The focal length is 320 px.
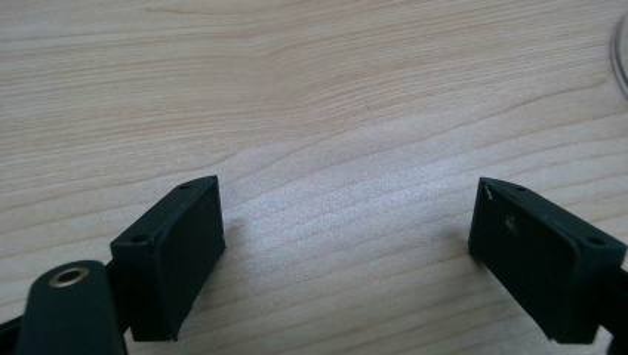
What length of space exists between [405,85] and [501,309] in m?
0.09

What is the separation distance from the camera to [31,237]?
0.10 meters

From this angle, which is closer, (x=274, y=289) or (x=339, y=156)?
(x=274, y=289)

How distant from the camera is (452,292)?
3.79 inches

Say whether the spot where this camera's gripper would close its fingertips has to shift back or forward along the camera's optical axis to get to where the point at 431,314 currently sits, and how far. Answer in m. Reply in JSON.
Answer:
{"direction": "back", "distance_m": 0.020}

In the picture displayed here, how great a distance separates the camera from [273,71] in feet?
0.46

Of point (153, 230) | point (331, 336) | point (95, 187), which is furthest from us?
point (95, 187)

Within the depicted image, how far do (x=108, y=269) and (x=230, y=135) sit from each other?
0.07 metres

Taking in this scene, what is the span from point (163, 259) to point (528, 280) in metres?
0.08

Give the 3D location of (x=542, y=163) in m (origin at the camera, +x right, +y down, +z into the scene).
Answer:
(0.084, -0.005, 0.117)

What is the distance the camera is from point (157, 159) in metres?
0.12

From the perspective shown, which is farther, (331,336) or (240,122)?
(240,122)

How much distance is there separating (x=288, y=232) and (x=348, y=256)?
2.1cm

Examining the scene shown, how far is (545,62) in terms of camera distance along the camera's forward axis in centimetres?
14.2

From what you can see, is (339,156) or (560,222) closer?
(560,222)

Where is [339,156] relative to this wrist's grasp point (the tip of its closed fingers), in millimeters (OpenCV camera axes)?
(0, -16, 5)

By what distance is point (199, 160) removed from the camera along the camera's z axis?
4.64 inches

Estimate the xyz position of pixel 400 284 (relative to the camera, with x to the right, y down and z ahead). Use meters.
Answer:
(0.026, 0.032, 0.097)

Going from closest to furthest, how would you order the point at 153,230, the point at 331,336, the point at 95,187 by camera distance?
the point at 153,230, the point at 331,336, the point at 95,187

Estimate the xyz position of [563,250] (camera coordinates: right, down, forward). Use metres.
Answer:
(0.048, 0.014, 0.061)

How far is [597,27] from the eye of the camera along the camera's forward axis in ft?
0.50

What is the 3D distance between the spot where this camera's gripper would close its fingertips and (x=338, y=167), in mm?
11

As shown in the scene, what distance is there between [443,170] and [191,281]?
90mm

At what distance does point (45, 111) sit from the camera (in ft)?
0.42

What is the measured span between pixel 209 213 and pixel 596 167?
13.5cm

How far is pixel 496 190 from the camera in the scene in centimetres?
7.9

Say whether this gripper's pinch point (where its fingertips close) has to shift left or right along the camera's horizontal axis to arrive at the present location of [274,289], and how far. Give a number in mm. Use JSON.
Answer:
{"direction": "left", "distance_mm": 22}
